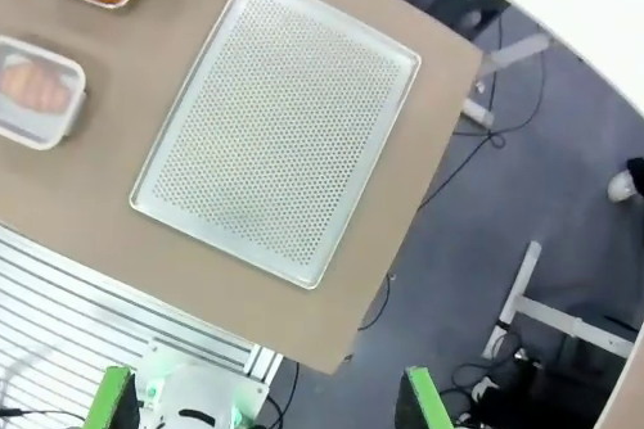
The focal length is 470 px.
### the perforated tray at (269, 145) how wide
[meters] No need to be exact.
Roughly 0.31 meters.

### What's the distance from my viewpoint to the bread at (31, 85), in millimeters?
The camera is 630 millimeters from the bread at (31, 85).

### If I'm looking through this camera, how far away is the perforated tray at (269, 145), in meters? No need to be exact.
Somewhere near 0.67 meters.

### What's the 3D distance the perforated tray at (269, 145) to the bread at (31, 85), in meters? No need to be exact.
It's about 0.39 meters.

